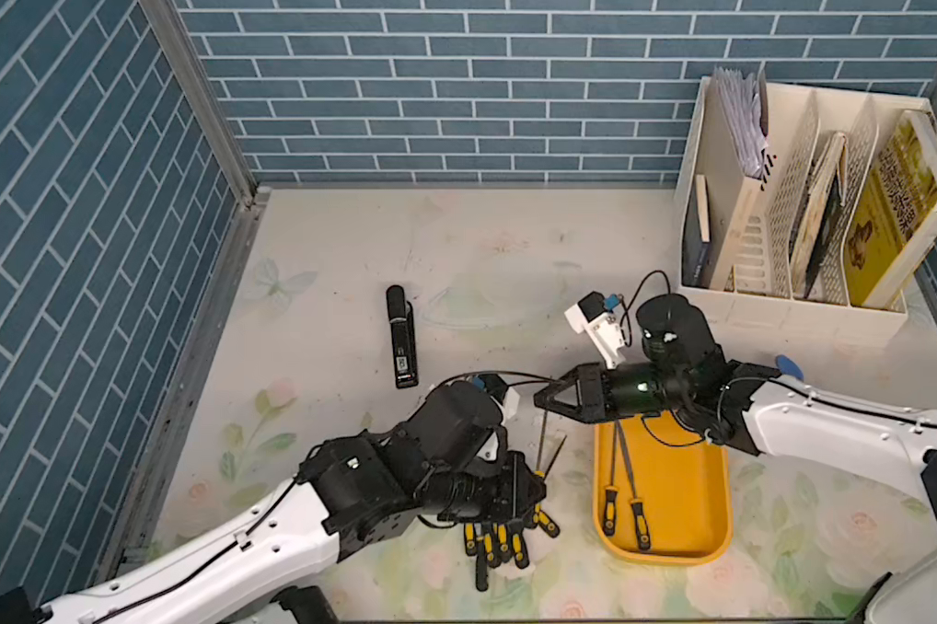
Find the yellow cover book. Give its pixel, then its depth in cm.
(916, 198), 90.1 cm
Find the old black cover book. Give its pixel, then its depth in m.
(813, 247), 1.039 m
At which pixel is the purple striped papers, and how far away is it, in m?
(743, 94), 0.936 m
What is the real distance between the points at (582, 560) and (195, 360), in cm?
66.1
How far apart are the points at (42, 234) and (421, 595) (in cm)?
60.3
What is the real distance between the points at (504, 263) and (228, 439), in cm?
47.9
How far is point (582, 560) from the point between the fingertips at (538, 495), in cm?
14.6
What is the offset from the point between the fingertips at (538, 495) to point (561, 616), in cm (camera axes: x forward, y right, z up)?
4.1, 2.5, -15.6
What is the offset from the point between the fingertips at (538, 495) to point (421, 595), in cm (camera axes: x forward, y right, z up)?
5.7, -14.0, -13.9
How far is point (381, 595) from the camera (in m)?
0.806
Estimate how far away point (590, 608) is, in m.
0.799
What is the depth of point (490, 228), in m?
1.176
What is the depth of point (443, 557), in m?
0.831
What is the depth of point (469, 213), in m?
1.233
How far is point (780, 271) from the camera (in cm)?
109.6
